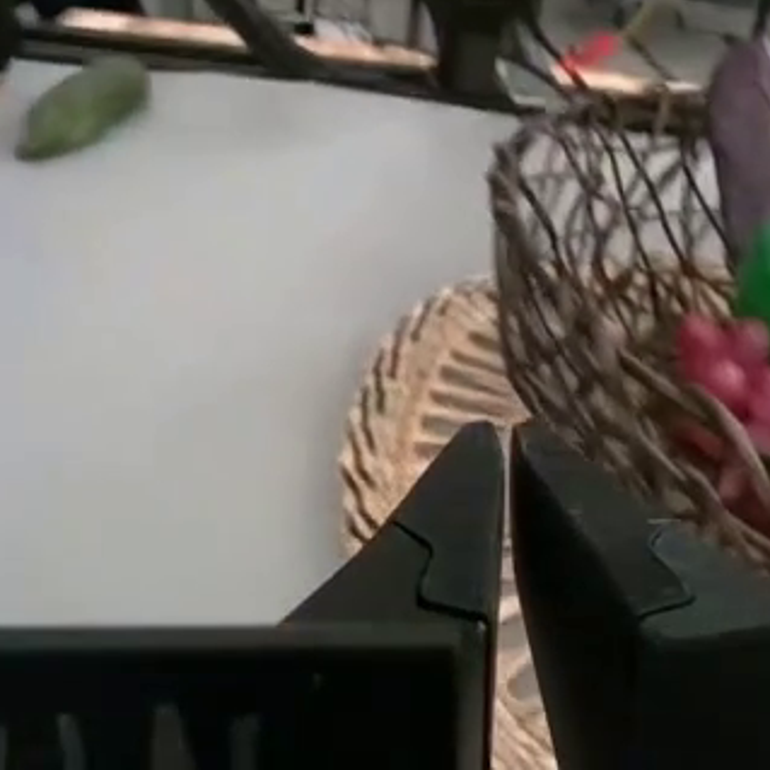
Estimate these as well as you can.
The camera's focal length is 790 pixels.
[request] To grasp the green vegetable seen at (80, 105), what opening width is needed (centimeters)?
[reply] 4.5
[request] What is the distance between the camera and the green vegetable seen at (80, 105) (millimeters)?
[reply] 490
